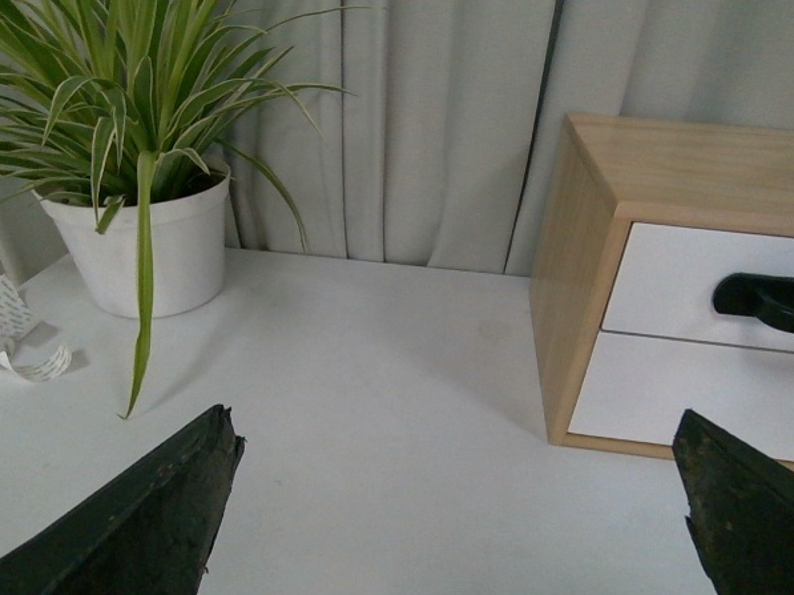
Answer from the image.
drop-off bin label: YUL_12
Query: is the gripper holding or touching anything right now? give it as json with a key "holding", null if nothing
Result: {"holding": null}
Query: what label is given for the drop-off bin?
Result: the drop-off bin label is YUL_12.
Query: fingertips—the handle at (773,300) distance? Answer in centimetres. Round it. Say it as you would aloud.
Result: Thirty-two centimetres
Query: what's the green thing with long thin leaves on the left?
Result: a potted plant
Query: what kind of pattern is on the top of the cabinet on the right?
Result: it has a light wood grain pattern.
